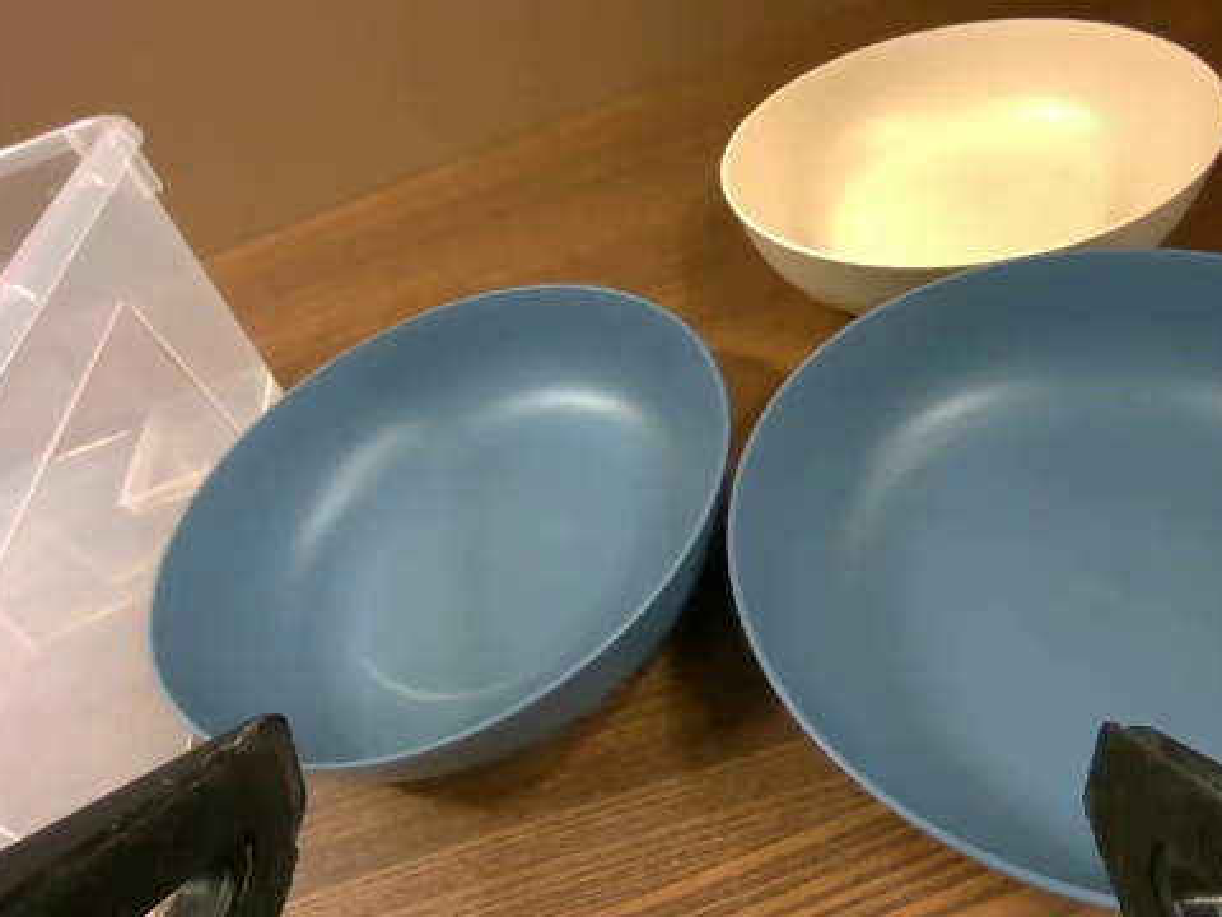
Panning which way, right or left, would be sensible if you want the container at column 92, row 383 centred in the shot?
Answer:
left
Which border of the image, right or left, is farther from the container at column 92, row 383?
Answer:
right
